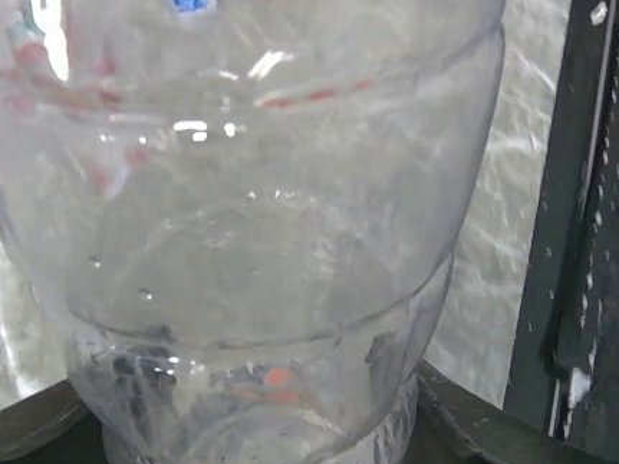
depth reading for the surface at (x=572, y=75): 37 cm
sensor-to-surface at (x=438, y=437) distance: 9 cm
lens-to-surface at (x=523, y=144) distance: 35 cm
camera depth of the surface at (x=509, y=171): 34 cm
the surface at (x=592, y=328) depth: 32 cm
